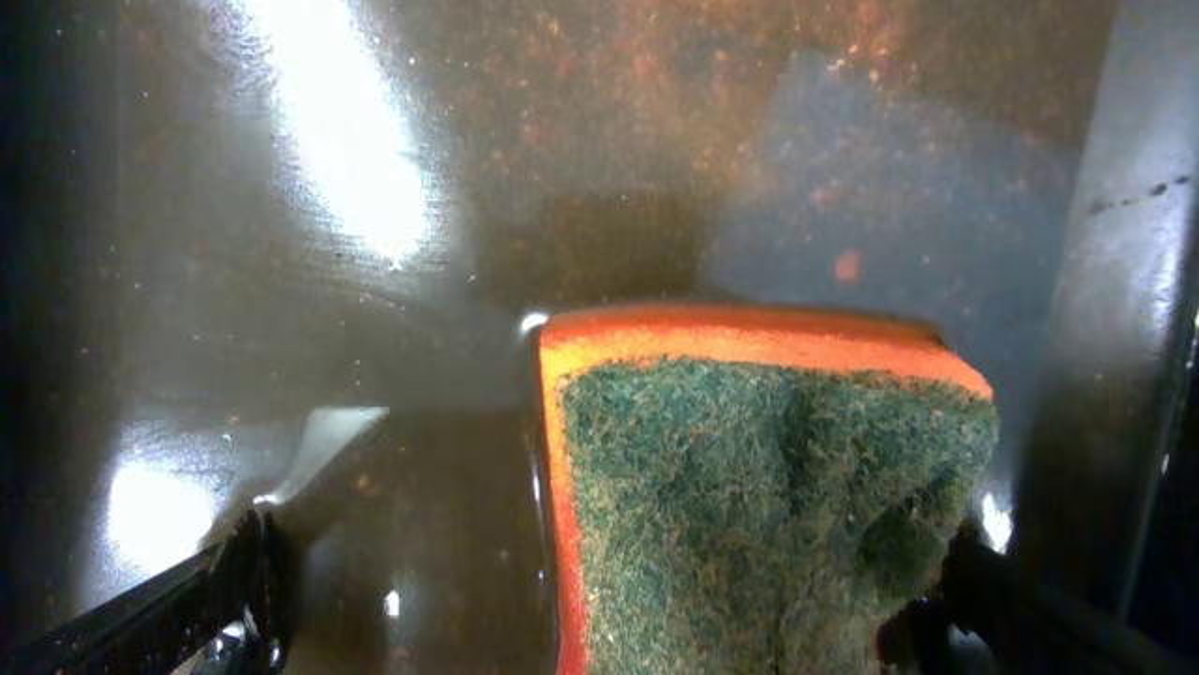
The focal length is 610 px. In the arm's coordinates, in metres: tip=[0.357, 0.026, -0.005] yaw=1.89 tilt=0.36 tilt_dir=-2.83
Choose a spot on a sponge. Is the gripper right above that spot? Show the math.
Sponge: pixel (772, 434)
Where the gripper would land: (596, 554)
Error right in the image ≈ 0.022 m
Error up in the image ≈ 0.024 m
Image right, in the arm's axes = (cos(yaw), sin(yaw)) = (cos(1.89), sin(1.89)) = (-0.314, 0.949)
Image up, in the arm's axes = (-sin(yaw), cos(yaw)) = (-0.949, -0.314)
Move = error right * image right + error up * image up = 0.022 * (-0.314, 0.949) + 0.024 * (-0.949, -0.314) = (-0.030, 0.013) m
New position = tip + move = (0.357, 0.026) + (-0.030, 0.013) = (0.327, 0.039) m
Length of the move = sqrt((-0.030)^2 + 0.013^2) = 0.033 m
Lined up (within 0.02 m)? 0.033 >= 0.02, so no
